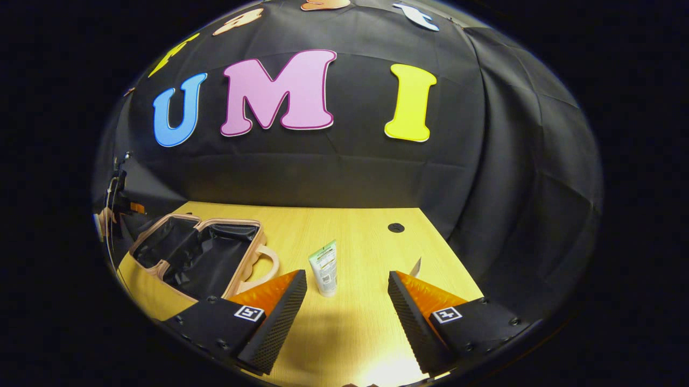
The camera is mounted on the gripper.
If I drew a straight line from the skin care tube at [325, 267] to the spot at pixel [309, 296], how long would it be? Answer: 12.0cm
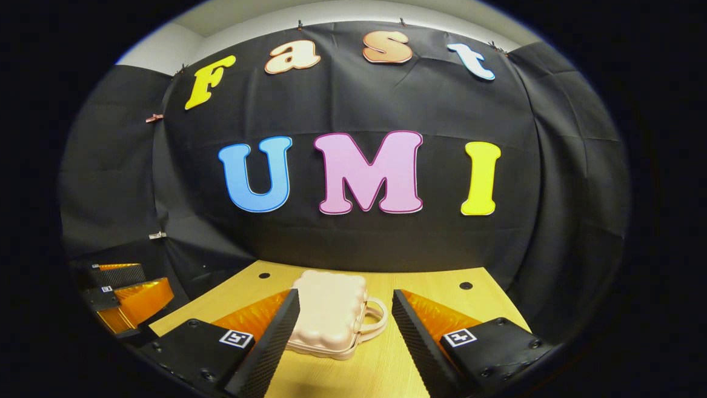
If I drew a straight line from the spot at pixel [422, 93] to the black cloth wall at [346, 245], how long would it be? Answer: 71.4cm
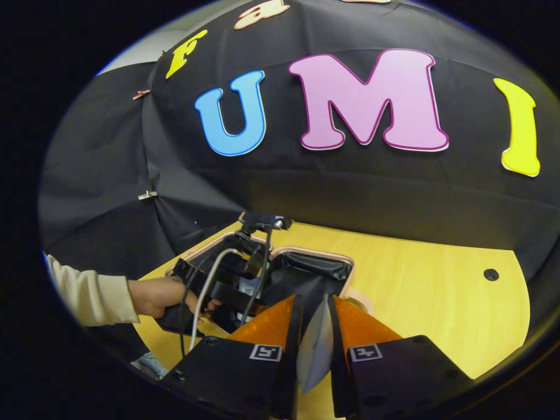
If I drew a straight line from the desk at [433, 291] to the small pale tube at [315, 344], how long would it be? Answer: 41.5cm
